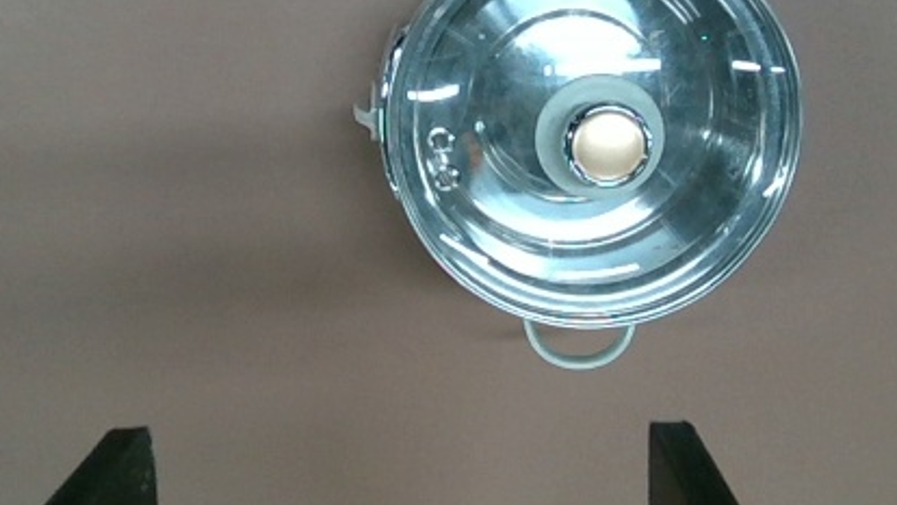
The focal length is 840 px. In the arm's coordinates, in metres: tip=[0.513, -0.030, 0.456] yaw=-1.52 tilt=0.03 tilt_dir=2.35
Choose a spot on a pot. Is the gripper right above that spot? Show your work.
Pot: at (579, 118)
Spot straight below the gripper: (449, 148)
Error right in the picture ≈ 0.071 m
Error up in the picture ≈ 0.026 m
Picture right, in the arm's axes = (cos(yaw), sin(yaw)) = (cos(-1.52), sin(-1.52)) = (0.051, -0.999)
Picture up, in the arm's axes = (-sin(yaw), cos(yaw)) = (0.999, 0.051)
Move = error right × picture right + error up × picture up = 0.071 × (0.051, -0.999) + 0.026 × (0.999, 0.051) = (0.030, -0.070) m
Goal = tip + move = (0.513, -0.030) + (0.030, -0.070) = (0.543, -0.100) m
Length of the move = √(0.030² + (-0.070)²) = 0.076 m
Lined up (within 0.02 m)? 0.076 ≥ 0.02, so no
